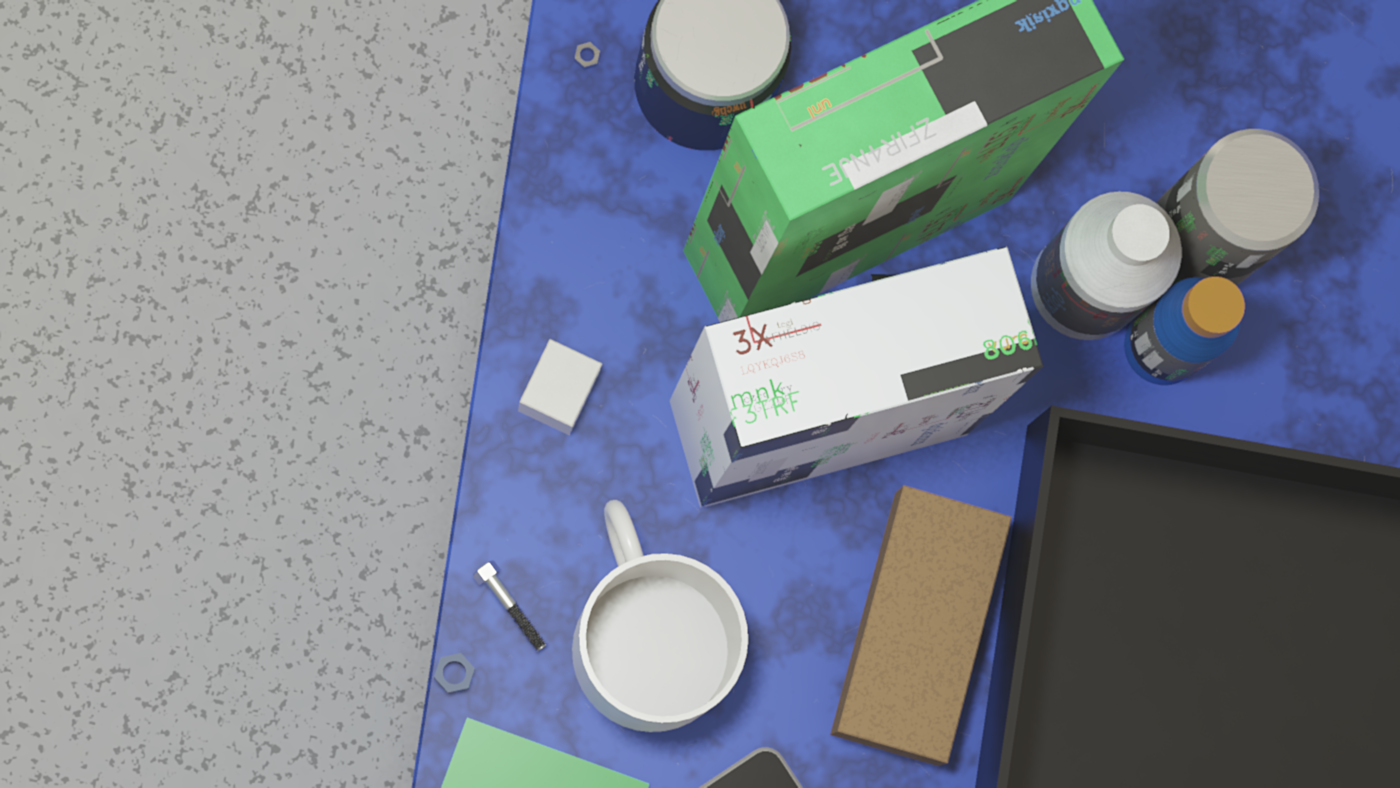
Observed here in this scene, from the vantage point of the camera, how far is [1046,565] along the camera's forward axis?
1.65m

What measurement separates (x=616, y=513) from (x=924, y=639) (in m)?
0.18

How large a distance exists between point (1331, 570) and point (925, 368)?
34.3 centimetres

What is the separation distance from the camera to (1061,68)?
4.607 ft

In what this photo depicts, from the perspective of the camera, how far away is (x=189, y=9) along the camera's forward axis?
2.30 metres

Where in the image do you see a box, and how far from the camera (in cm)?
(921, 626), 160.8 cm

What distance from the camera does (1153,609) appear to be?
1.65 metres

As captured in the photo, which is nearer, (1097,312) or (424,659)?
(1097,312)

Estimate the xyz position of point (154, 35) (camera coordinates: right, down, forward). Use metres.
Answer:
(-0.419, -0.275, 2.295)

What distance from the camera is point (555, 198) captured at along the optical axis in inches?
65.49

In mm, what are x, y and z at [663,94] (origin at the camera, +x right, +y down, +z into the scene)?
(-20, -161, 1602)

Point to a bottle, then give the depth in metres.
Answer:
(1106, 265), 1.573 metres

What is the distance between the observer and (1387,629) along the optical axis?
1.66 meters

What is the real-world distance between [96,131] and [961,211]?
889 millimetres

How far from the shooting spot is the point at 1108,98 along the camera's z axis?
5.588 feet

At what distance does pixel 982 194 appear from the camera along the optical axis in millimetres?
1608

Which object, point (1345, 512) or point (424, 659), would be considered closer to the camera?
point (1345, 512)

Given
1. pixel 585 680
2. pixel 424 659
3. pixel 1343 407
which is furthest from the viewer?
pixel 424 659

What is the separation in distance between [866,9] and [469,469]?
1.140ft
